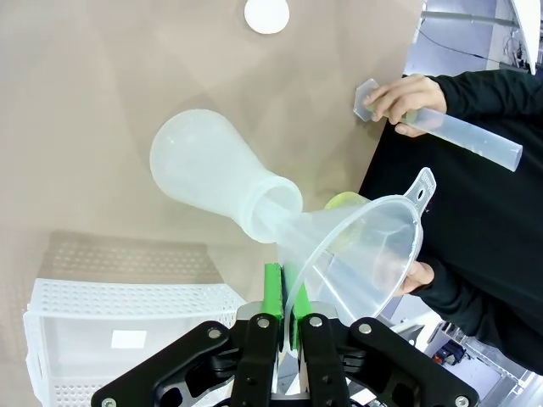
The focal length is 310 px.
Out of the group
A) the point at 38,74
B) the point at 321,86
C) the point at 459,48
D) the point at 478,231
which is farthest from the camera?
the point at 459,48

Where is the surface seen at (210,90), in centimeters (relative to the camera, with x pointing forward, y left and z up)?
(31.6, 6.8, 12.9)

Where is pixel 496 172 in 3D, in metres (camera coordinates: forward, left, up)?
(0.408, -0.367, 0.058)

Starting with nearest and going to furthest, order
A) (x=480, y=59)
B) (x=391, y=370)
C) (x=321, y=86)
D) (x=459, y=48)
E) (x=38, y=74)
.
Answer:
1. (x=391, y=370)
2. (x=38, y=74)
3. (x=321, y=86)
4. (x=459, y=48)
5. (x=480, y=59)

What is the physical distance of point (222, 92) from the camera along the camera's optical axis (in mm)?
325

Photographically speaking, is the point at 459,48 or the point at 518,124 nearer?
the point at 518,124

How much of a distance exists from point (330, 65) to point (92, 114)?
30.8 cm

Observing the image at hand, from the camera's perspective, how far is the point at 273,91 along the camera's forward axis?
359mm

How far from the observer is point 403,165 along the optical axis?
0.50m

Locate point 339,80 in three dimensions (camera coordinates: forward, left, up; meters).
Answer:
(0.408, -0.096, 0.183)

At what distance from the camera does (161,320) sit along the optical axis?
39.5 centimetres

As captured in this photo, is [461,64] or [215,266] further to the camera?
[461,64]

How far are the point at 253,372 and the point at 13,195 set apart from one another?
1.001 ft

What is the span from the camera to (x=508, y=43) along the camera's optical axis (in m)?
2.59

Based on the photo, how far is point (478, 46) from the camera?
2.16 m

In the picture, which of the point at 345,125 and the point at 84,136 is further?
the point at 345,125

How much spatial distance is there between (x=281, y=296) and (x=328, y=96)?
1.159ft

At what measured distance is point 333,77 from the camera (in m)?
0.40

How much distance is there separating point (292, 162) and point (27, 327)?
0.38 m

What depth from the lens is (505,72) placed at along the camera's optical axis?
39.5 cm

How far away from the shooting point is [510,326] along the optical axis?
425 millimetres

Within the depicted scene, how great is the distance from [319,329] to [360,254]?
85mm

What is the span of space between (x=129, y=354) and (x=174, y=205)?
9.47 inches
